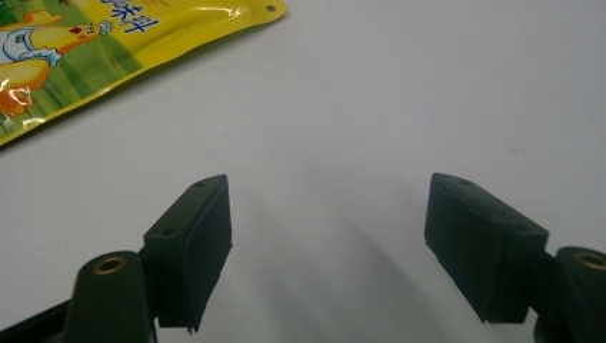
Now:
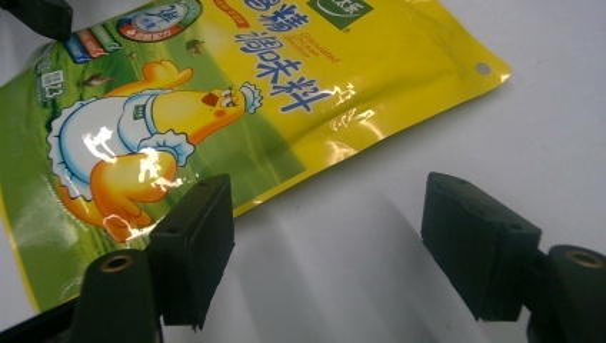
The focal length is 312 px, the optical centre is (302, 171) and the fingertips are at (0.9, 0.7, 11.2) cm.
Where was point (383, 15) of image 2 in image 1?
out of view
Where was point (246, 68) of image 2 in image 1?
[103, 12]
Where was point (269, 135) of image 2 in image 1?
[116, 47]
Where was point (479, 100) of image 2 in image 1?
[265, 26]
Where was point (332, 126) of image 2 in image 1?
[162, 42]
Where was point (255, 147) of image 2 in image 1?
[107, 55]
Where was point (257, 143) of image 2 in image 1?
[108, 52]
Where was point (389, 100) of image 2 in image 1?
[202, 25]
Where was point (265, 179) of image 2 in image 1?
[115, 74]
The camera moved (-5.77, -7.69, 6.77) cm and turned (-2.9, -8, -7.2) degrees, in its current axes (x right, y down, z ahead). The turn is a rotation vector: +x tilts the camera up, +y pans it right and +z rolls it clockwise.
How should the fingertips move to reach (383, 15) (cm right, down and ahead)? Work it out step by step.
In image 1: out of view, so can't triangulate
Estimated depth: about 14.5 cm
Right of the camera = (x - centre x) * depth / focal length = (383 - 302) * 14.5 / 312 = 3.8 cm
Down from the camera = (y - centre y) * depth / focal length = (15 - 171) * 14.5 / 312 = -7.2 cm
Offset = (right, down, depth) - fingertips = (3.8, -7.2, 14.5) - (0.9, 0.7, 11.2) = (2.9, -7.9, 3.3) cm
Between the fingers? no
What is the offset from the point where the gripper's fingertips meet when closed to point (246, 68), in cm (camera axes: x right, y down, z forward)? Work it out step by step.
In image 1: (103, 12)
Lens distortion: small
Without the rotation = (103, 12) rotated by (2.9, 8, 7.2) degrees = (176, -17)
Disparity in y = -17 - 68 = -85 px
Pixels from centre = -17 - 171 = -188 px
Depth = (focal length * move down - pixels from centre * move ahead) / disparity = (312 * (-7.69) - (-188) * 6.77) / (-85) = (-2399.28 - (-1272.76)) / (-85) = -1126.52 / (-85) = 13.3 cm
Right of the camera = (x - centre x) * depth / focal length = (246 - 302) * 13.3 / 312 = -2.4 cm
Down from the camera = (y - centre y) * depth / focal length = (68 - 171) * 13.3 / 312 = -4.4 cm
Offset = (right, down, depth) - fingertips = (-2.4, -4.4, 13.3) - (0.9, 0.7, 11.2) = (-3.3, -5.1, 2.1) cm
Between the fingers? no
